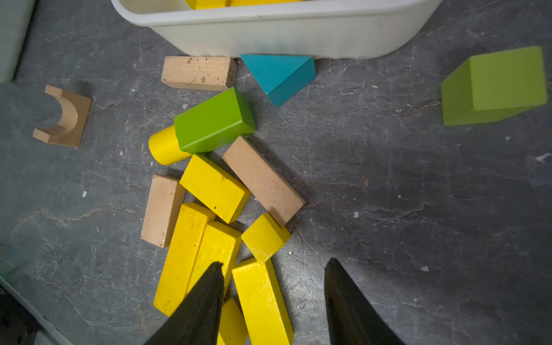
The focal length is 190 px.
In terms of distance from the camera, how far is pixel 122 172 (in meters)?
0.218

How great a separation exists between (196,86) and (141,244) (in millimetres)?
162

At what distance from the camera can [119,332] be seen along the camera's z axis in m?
0.202

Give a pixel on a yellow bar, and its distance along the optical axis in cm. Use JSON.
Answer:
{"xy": [262, 298], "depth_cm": 15.0}

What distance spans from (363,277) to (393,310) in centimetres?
2.6

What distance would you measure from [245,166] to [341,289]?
10.8cm

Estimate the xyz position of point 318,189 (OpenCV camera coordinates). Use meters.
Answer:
(0.038, 0.017, 0.156)

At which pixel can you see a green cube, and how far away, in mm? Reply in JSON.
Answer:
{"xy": [496, 84], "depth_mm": 104}

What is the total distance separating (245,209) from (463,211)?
0.158 m

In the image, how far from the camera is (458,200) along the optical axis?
0.130m

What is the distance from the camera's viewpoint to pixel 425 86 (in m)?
0.139

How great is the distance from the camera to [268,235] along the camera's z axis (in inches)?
5.57

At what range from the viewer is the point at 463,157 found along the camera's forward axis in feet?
0.428

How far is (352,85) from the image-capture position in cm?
15.4

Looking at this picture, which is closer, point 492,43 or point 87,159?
point 492,43

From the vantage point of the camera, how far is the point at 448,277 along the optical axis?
0.128 m

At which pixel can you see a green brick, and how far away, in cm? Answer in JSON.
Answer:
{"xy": [215, 119], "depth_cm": 15.4}

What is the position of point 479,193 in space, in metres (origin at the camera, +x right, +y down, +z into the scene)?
(0.137, 0.016, 0.127)

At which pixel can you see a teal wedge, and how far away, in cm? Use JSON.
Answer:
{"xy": [279, 75], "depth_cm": 14.1}

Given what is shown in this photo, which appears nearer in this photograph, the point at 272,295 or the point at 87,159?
the point at 272,295

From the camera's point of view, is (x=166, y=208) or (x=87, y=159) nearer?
(x=166, y=208)
